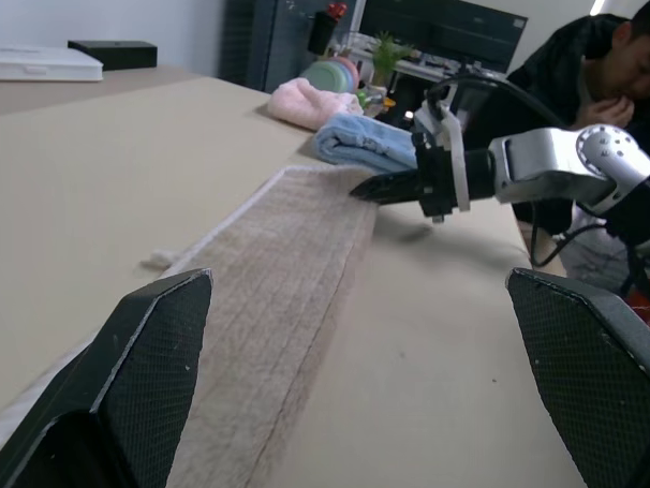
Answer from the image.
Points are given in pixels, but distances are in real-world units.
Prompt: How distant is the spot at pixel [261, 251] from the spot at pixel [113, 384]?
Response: 25.9 centimetres

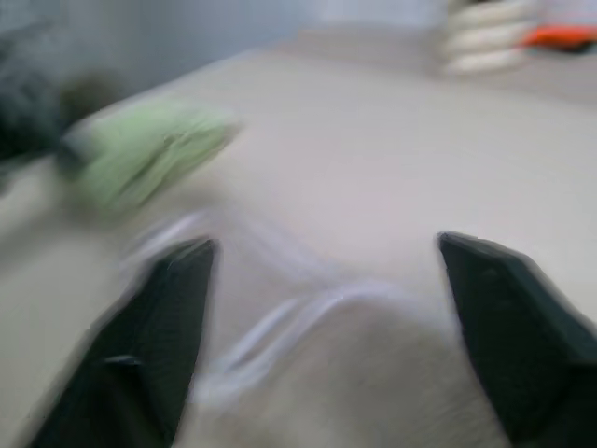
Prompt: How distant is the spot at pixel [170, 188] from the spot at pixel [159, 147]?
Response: 4.1 centimetres

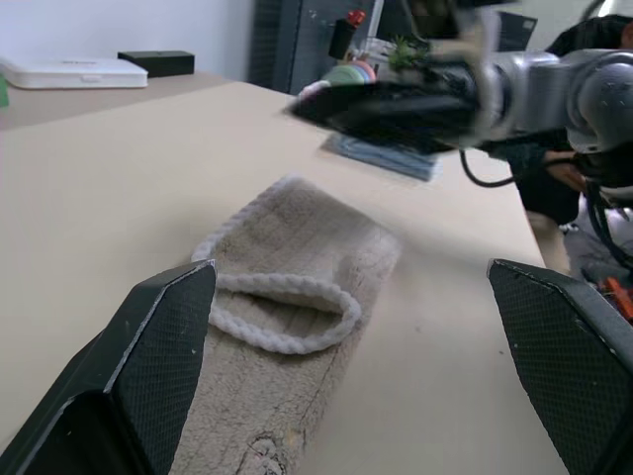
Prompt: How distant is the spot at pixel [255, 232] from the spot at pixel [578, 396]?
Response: 23.7 centimetres

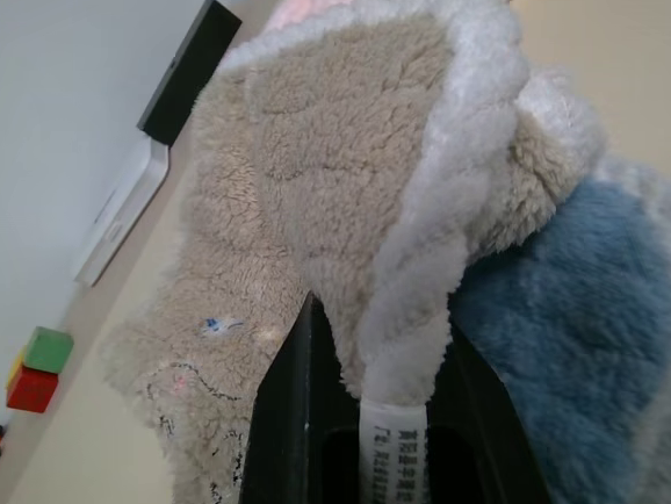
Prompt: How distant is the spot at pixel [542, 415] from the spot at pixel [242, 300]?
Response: 6.8 centimetres

